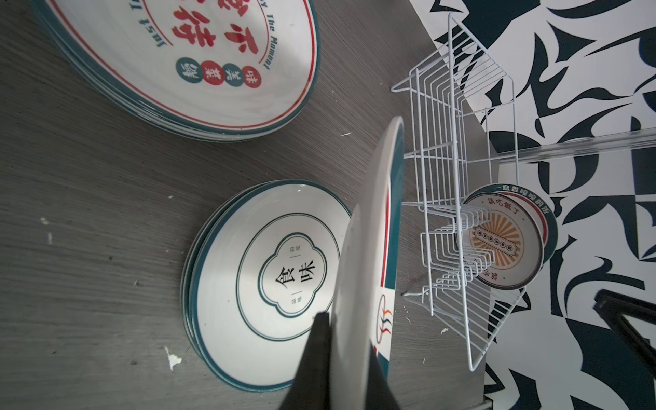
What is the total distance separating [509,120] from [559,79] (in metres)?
0.15

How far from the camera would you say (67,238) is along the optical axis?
0.15 meters

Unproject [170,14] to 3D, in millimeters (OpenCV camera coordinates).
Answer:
(-121, -126, 169)

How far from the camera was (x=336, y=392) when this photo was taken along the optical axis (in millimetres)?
63

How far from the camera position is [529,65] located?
21.73 inches

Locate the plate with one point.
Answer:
(369, 248)

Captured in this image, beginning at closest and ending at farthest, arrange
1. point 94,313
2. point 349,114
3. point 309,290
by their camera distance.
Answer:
point 94,313 → point 309,290 → point 349,114

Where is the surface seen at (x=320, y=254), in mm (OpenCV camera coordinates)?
(-15, 57, 242)

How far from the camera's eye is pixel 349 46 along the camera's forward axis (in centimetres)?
34.0

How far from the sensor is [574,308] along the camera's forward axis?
60.3cm

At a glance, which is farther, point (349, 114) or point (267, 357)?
point (349, 114)

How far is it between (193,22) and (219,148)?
9.3cm

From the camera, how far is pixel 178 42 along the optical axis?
0.561 feet

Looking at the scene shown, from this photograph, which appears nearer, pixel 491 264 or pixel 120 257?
pixel 120 257

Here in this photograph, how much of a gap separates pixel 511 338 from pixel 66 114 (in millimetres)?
972

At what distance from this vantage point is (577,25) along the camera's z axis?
1.512 feet

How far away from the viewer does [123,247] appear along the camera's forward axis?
171 mm

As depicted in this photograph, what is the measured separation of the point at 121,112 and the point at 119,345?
0.16m
